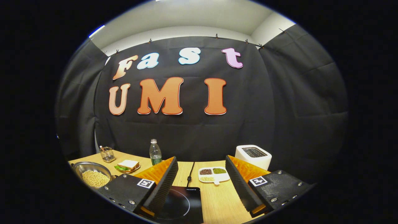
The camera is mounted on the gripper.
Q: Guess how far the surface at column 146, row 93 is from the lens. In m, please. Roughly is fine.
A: approx. 0.67 m
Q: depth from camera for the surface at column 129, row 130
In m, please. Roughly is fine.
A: approx. 0.67 m
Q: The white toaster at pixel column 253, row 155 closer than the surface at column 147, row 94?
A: yep
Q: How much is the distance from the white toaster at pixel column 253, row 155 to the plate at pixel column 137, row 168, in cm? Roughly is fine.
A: approx. 60 cm
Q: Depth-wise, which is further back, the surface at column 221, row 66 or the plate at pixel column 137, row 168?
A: the surface at column 221, row 66
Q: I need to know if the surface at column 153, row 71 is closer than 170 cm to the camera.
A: yep
